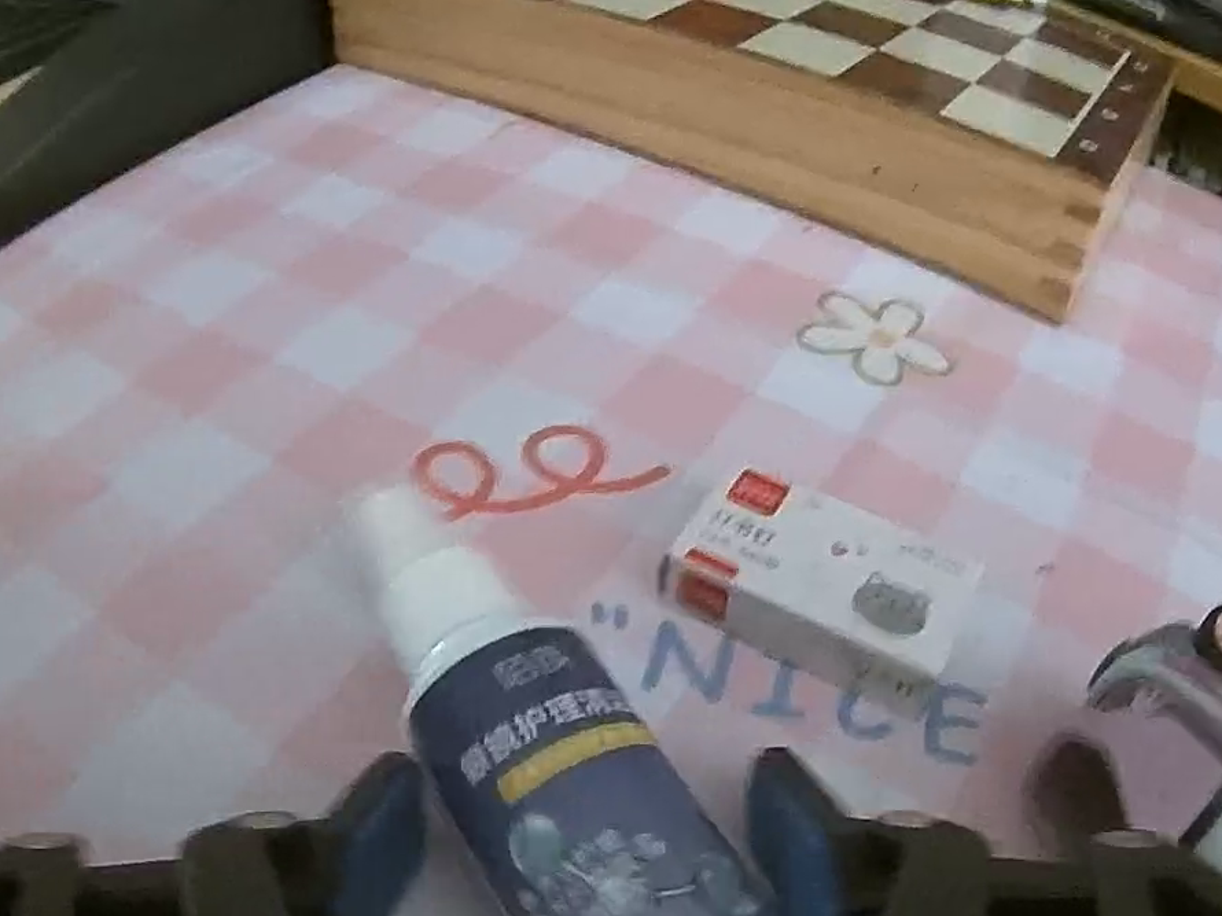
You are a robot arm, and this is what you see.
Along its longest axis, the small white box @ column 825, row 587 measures 5.4cm.
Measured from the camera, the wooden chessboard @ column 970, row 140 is 24.1cm away.
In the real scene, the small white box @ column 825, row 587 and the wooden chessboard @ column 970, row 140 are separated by 13.9cm, point to point.
